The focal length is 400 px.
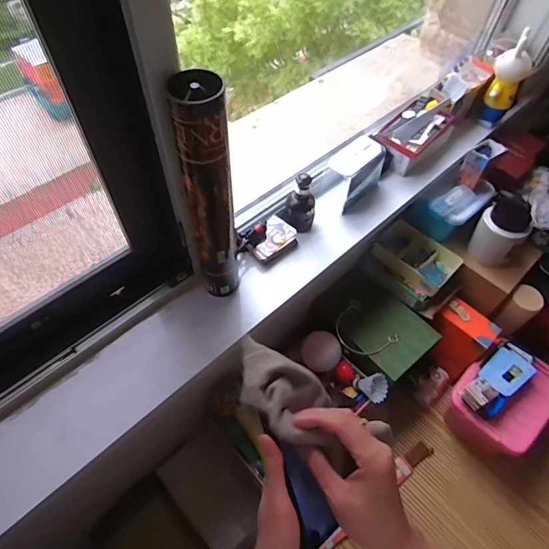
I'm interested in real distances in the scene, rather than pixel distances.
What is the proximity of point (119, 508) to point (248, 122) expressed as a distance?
3.047 ft

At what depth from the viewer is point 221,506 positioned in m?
0.907

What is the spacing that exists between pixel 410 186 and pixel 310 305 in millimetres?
375

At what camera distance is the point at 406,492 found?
0.969 m

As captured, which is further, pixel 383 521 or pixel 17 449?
pixel 17 449

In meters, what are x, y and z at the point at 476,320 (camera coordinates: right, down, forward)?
(0.508, 0.116, 1.006)

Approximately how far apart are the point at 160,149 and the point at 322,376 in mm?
656

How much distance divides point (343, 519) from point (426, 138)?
31.57 inches

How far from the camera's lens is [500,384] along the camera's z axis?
0.951 m

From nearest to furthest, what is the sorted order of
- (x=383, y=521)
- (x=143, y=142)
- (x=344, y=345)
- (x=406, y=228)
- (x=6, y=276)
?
1. (x=383, y=521)
2. (x=143, y=142)
3. (x=6, y=276)
4. (x=344, y=345)
5. (x=406, y=228)

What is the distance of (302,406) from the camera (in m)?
0.394

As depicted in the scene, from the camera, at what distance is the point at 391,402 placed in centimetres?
110.4

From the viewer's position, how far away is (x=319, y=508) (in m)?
0.376

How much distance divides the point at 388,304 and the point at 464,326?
0.637ft

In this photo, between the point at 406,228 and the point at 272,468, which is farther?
the point at 406,228

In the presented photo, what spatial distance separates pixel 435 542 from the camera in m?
0.904

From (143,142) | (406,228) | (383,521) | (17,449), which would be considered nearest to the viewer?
(383,521)

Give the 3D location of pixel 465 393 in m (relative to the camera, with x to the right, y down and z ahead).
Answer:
(0.444, 0.277, 0.932)

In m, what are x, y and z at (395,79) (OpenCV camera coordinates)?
(0.327, -0.527, 1.084)

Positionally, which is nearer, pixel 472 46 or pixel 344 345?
pixel 344 345

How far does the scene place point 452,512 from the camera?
96.1 centimetres

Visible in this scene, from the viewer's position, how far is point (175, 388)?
66.6cm

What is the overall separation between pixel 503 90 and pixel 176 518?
1.260 meters
